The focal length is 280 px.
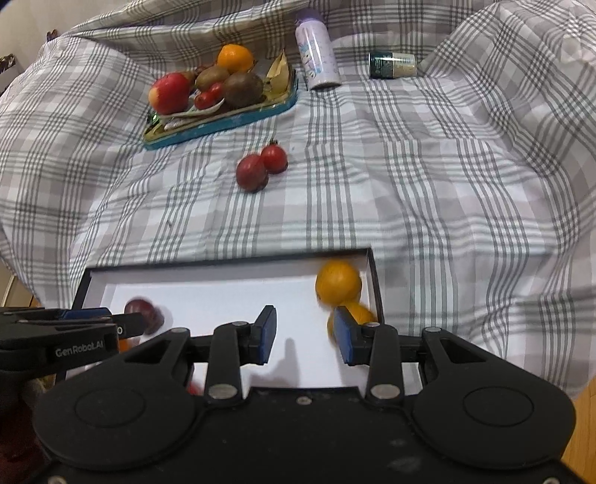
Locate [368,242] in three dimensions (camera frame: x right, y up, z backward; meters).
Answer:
(0.060, 0.003, -0.265)

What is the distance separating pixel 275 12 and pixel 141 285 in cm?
52.5

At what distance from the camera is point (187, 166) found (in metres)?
0.385

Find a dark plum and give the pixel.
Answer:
(143,311)

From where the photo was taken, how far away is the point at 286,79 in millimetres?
427

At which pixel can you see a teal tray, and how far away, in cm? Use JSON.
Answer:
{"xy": [223, 123], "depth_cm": 42.3}

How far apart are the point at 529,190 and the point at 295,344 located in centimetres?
31.8

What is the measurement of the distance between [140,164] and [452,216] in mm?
516

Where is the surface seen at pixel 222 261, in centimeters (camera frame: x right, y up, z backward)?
(-7.6, -1.4, -24.6)

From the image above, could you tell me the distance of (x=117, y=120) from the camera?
0.446 meters

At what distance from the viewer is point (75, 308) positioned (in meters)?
0.237

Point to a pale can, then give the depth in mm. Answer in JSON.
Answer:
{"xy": [317, 56], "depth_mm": 425}

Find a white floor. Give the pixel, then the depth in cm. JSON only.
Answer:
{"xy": [230, 310], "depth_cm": 25.7}

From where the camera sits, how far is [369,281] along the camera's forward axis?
0.759 feet

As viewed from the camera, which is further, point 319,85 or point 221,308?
point 319,85

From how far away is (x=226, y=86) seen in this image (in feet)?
1.235

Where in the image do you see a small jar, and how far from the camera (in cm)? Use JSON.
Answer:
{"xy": [391, 63], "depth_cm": 43.5}

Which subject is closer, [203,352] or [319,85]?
[203,352]

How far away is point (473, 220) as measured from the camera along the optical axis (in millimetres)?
251

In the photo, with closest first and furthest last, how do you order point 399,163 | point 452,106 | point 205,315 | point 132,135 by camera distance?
point 205,315 < point 399,163 < point 452,106 < point 132,135

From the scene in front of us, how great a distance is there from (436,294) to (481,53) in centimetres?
41.5

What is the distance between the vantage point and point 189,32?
411mm
